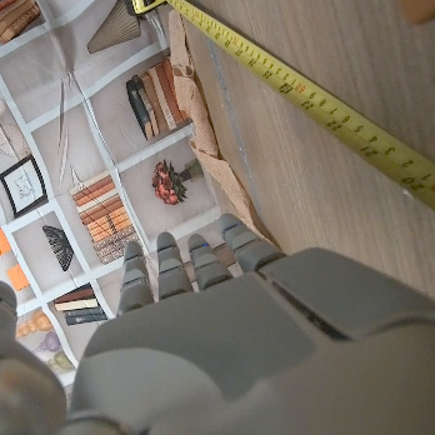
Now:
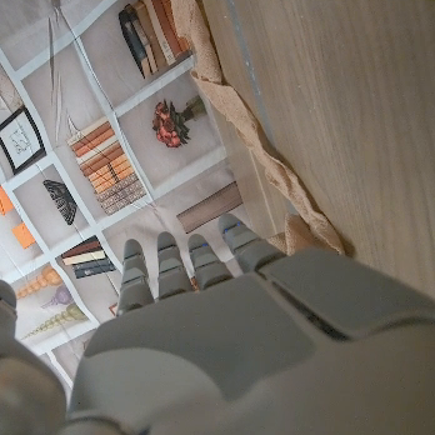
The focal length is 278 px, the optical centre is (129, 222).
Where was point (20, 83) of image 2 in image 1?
[30, 134]
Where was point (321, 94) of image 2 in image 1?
[304, 196]
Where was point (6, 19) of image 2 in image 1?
[23, 78]
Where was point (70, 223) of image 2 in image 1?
[65, 269]
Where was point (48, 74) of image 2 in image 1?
[56, 128]
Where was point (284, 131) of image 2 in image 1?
[273, 215]
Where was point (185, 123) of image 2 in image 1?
[183, 182]
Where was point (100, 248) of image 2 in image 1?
[93, 296]
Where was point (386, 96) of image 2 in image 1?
[358, 219]
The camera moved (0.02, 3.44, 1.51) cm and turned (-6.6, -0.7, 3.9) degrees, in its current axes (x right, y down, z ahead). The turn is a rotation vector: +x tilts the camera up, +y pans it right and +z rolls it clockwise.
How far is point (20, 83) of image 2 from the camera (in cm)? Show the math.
Same point in image 1: (30, 134)
Lens distortion: small, but non-square pixels can throw off triangulation
Depth by eye ≈ 60.7 cm
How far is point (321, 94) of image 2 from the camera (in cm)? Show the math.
Same point in image 1: (304, 196)
Lens distortion: small, but non-square pixels can throw off triangulation
Depth by eye ≈ 21.8 cm
